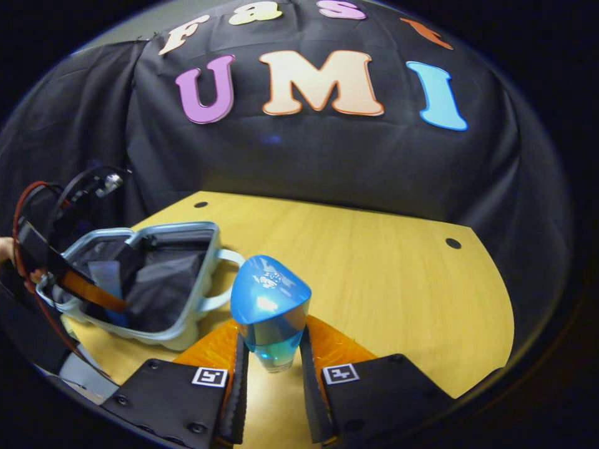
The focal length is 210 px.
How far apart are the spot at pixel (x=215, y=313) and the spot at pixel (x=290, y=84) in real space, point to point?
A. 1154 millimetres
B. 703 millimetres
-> B.
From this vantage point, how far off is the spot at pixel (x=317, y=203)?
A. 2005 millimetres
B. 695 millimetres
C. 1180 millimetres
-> B.
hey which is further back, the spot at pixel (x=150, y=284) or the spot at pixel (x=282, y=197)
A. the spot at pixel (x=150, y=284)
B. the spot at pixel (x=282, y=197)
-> B.
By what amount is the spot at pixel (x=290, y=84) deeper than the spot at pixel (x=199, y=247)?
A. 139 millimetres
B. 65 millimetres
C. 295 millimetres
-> B.
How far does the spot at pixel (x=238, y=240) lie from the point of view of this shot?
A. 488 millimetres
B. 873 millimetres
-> A.
